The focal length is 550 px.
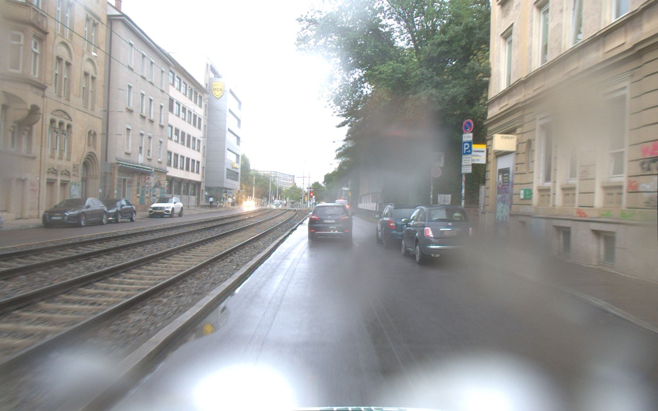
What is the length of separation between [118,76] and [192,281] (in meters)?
37.5

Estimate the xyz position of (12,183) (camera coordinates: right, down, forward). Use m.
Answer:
(-16.99, -0.95, 29.20)

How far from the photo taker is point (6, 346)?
5887 millimetres

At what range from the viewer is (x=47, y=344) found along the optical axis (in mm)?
5438

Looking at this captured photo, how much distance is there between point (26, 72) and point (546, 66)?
83.0 feet

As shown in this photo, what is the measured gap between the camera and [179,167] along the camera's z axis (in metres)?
69.8

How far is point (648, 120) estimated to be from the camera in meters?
11.0

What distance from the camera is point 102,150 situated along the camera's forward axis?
142 ft

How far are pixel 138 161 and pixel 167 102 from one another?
10.7m

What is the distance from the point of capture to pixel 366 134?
34530mm

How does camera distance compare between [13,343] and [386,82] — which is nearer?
[13,343]

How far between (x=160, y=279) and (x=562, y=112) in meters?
11.3

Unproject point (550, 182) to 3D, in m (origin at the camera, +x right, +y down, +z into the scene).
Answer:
(6.37, -0.56, 16.32)

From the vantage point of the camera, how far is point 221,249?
17.2m

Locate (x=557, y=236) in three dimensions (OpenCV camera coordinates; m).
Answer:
(6.11, 0.91, 15.18)

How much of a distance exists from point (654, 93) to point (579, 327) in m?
6.18

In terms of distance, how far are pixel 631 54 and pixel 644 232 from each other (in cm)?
363

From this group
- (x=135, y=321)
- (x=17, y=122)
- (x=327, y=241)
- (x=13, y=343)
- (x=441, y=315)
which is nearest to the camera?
(x=13, y=343)

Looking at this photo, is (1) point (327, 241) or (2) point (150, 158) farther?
(2) point (150, 158)

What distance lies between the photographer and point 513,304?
8.36 metres

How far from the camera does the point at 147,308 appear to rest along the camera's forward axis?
25.7ft

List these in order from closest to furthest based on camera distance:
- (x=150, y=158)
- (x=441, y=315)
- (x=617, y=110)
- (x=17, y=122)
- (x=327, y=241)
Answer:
(x=441, y=315)
(x=617, y=110)
(x=327, y=241)
(x=17, y=122)
(x=150, y=158)

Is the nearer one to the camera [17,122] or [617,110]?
[617,110]
